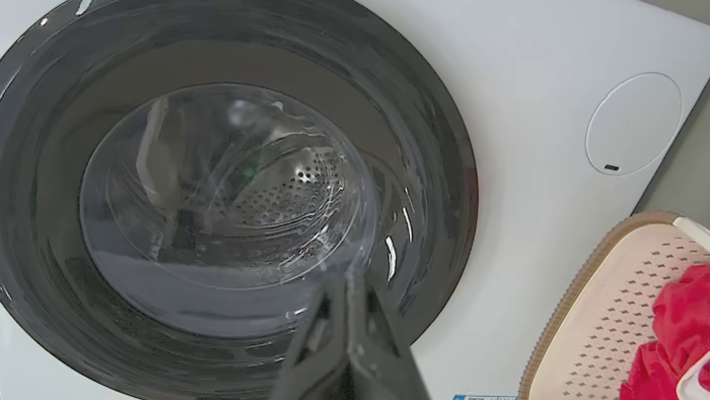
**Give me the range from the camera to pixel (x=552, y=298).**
~61.7 cm

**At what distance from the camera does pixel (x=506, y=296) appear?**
~60.3 cm

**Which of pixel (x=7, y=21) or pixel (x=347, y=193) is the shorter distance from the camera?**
Pixel (x=7, y=21)

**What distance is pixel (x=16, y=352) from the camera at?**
~53.7 cm

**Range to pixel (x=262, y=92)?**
~44.1 cm

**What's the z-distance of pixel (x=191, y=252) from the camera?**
~53.9 cm

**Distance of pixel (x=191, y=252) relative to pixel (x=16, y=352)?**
~22.7 cm

